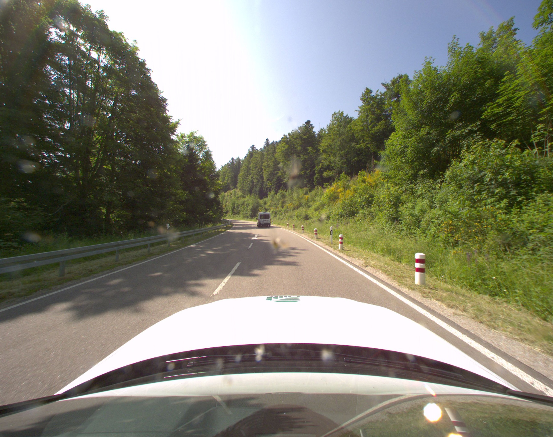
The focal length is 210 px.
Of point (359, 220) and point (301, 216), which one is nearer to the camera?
point (359, 220)

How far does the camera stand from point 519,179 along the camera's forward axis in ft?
22.1

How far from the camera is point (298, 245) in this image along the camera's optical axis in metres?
11.5

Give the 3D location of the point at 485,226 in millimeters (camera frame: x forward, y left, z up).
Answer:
(5744, -5696, -239)

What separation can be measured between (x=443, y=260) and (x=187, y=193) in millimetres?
35584

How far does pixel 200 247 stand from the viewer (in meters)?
11.5

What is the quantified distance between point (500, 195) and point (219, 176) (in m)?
50.6

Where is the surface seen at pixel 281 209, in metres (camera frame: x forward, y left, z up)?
(61.14, -0.45, 2.16)

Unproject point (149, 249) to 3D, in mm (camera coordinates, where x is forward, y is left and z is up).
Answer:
(10911, 6917, -1687)

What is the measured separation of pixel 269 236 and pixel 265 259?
9689 millimetres

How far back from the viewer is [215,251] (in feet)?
32.7

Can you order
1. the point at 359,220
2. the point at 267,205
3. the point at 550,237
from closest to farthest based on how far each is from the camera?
1. the point at 550,237
2. the point at 359,220
3. the point at 267,205

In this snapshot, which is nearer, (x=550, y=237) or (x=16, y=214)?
(x=550, y=237)

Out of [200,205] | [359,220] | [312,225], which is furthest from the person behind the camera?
[200,205]

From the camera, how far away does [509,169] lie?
7.00 metres

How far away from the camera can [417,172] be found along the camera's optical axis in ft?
48.6

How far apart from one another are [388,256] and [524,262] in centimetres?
464

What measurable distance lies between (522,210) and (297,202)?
48519 mm

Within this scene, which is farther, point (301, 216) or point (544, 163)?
point (301, 216)

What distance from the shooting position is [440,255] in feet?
20.3

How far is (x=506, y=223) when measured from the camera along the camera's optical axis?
6213 mm

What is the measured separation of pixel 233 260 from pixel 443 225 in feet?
25.8

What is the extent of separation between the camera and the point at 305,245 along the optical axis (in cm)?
1143
